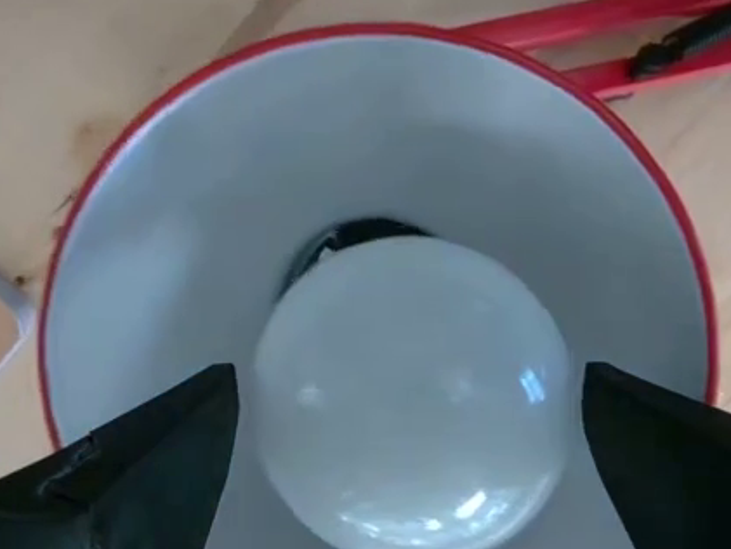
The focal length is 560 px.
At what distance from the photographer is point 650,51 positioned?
0.21 meters

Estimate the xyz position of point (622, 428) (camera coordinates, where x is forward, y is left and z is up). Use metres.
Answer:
(0.091, -0.042, -0.025)

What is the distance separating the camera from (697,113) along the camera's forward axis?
22.3cm

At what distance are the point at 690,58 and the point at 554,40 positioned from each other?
0.05m

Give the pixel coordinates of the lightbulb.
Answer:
(412, 402)

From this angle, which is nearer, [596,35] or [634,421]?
[634,421]

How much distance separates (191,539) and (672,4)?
0.23 m

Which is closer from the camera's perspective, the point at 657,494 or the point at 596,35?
the point at 657,494

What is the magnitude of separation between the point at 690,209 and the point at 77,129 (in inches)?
9.66

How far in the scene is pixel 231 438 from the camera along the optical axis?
0.325 ft

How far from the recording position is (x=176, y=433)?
0.254 feet

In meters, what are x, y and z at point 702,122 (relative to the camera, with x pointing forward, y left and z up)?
(0.224, -0.133, 0.060)

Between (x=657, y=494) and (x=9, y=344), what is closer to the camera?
(x=657, y=494)

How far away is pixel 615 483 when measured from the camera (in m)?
0.09

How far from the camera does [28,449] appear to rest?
0.24m

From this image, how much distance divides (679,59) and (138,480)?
226 millimetres

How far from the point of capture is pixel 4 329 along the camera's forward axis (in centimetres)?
22.7

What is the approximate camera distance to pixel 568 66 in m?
0.21

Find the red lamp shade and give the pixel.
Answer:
(124, 183)
